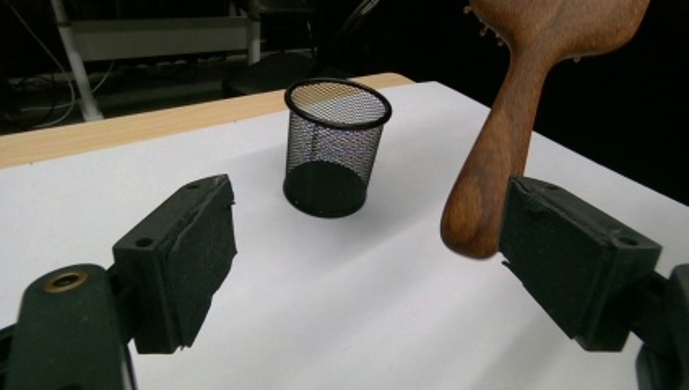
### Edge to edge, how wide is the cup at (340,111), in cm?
Approx. 7.6 centimeters.

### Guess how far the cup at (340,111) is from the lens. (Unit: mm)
Approx. 341 millimeters.

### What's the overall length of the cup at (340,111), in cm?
Approx. 12.7 centimeters.

